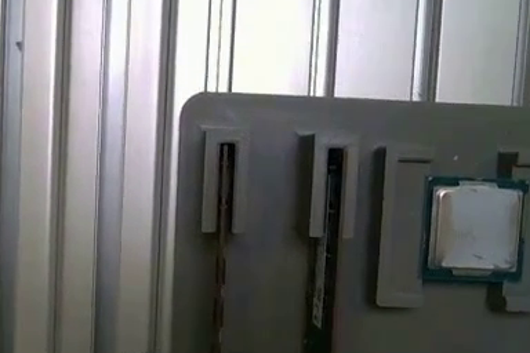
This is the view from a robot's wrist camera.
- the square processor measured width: 3.4 centimetres
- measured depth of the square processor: 19.1 centimetres
